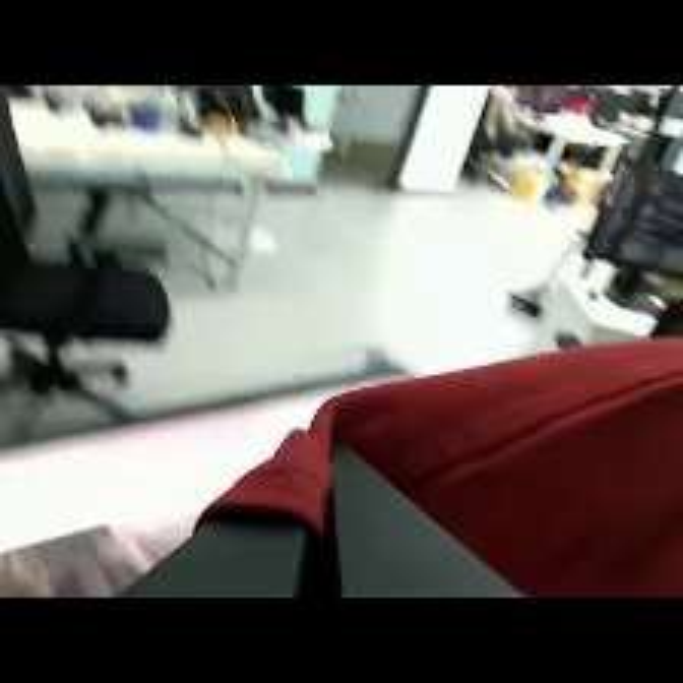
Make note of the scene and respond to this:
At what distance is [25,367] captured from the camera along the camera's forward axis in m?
1.721
